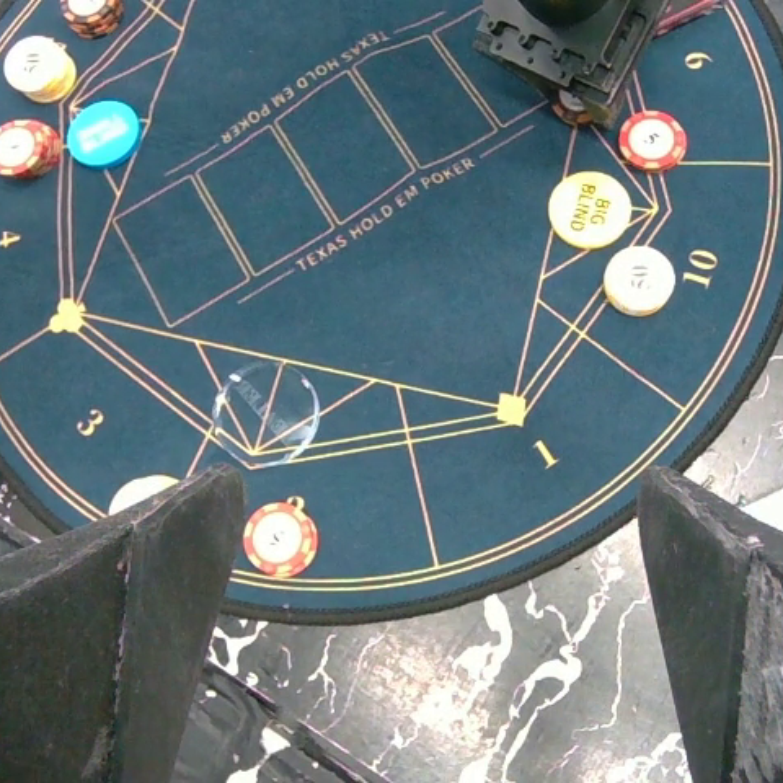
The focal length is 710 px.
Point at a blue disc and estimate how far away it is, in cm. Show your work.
Location: (103, 129)
Opposite edges: (67, 134), (141, 134)
Size in the image = 141 - 67 = 74 px
Actual size ≈ 5.1 cm
Depth = focal length × actual size / size in the image = 710 × 5.1 / 74 = 48.9 cm
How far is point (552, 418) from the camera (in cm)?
41.0
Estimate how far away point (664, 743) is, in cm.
37.8
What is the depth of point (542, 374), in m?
0.417
